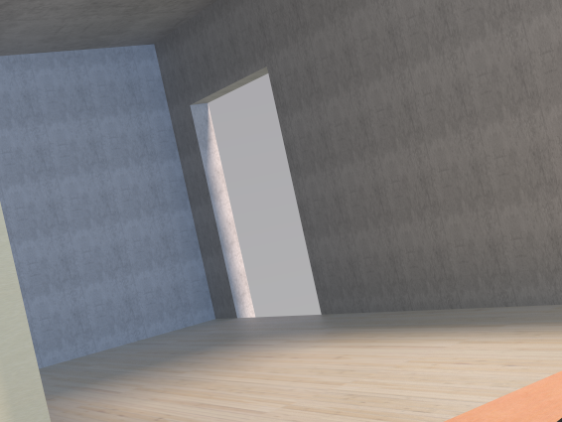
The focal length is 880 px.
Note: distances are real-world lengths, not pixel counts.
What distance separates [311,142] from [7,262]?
4.42 metres

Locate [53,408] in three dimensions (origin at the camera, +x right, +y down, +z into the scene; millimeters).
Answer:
(-1385, 1204, 5408)

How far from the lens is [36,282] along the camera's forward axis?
7.87 metres

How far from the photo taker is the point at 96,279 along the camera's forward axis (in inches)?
321

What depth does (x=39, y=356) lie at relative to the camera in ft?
25.6

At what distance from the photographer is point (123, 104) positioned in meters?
8.51

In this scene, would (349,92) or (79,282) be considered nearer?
(349,92)

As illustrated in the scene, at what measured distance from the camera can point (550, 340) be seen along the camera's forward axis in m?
4.09

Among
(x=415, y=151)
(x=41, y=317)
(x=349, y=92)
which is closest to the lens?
(x=415, y=151)

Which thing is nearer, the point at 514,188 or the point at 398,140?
the point at 514,188

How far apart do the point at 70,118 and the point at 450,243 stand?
13.4 ft

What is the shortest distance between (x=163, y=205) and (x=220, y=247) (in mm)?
736

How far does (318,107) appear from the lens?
21.8ft

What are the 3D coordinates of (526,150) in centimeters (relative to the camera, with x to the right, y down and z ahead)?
(142, -35, 503)

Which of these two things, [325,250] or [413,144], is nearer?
[413,144]

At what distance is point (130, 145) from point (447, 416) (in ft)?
19.2

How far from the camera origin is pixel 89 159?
8269 mm

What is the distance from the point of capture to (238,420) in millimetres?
3894

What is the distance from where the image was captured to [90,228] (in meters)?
8.19

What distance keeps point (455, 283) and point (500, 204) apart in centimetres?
72

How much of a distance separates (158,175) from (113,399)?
12.1 ft

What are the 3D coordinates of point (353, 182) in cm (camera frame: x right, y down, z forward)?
(54, -21, 645)

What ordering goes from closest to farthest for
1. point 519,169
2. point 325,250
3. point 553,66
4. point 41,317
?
point 553,66 < point 519,169 < point 325,250 < point 41,317
